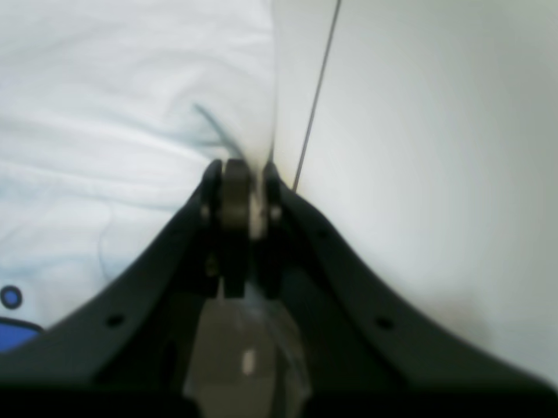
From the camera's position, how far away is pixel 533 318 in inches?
5.58

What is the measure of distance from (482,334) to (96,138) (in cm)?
18.3

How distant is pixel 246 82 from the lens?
0.134 metres

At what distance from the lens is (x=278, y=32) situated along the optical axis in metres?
0.147

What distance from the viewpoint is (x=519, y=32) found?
150mm

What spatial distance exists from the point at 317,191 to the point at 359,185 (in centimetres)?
1.9

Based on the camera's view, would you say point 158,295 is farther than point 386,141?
No

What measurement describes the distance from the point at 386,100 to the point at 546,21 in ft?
0.259

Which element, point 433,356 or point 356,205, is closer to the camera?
point 433,356

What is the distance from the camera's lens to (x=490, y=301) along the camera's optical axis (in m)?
0.142

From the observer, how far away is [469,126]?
147 mm

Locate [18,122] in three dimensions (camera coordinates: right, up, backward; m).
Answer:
(-0.114, 0.038, -0.129)

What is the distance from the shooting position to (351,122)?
146 mm

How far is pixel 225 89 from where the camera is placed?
0.133 m

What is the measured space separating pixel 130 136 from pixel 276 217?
0.079 metres

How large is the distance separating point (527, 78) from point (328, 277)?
0.474ft

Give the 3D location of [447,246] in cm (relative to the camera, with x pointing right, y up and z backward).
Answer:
(7.1, -1.6, -14.3)

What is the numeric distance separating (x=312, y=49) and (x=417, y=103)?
5.3cm

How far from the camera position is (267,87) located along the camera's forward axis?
137 mm

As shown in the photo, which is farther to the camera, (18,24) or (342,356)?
(18,24)

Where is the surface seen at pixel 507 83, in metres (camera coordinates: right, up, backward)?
(0.099, 0.055, -0.149)
